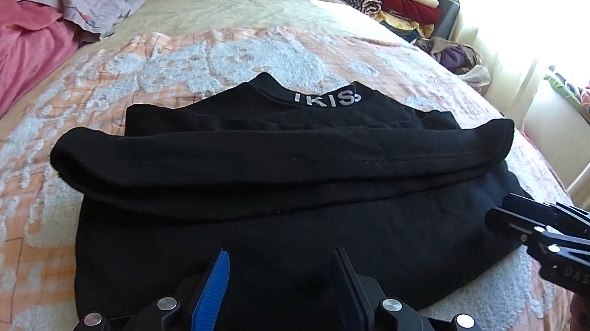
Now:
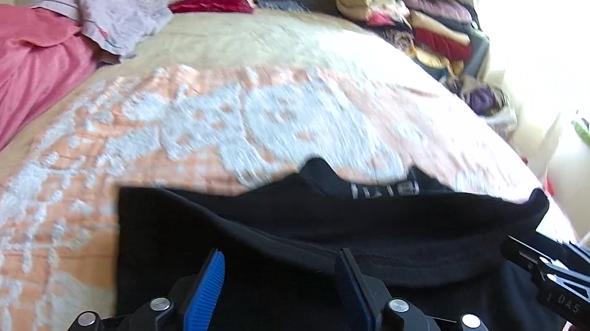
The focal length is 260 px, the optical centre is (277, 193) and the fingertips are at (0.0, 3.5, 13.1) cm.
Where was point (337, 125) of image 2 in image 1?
[289, 62]
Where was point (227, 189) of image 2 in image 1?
[191, 102]
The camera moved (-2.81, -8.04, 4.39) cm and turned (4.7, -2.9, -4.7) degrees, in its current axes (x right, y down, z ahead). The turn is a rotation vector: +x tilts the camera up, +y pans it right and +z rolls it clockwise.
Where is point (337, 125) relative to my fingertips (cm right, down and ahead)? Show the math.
Same point in image 1: (289, 62)
Lens distortion: too large to triangulate
Estimated depth ≈ 34.6 cm
Right of the camera ≈ 8.3 cm
Down from the camera ≈ -9.4 cm
Offset = (right, down, depth) - fingertips = (8.3, -9.4, 34.6) - (0.0, 3.5, 13.1) = (8.3, -12.9, 21.5) cm
Between the fingers? no
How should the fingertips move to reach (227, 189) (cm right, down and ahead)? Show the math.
Same point in image 1: (191, 102)
Lens distortion: too large to triangulate
Estimated depth ≈ 23.3 cm
Right of the camera = (x - centre x) · depth / focal length = (227 - 277) · 23.3 / 260 = -4.5 cm
Down from the camera = (y - centre y) · depth / focal length = (189 - 193) · 23.3 / 260 = -0.4 cm
Offset = (right, down, depth) - fingertips = (-4.5, -0.4, 23.3) - (0.0, 3.5, 13.1) = (-4.5, -3.9, 10.2) cm
Between the fingers? no
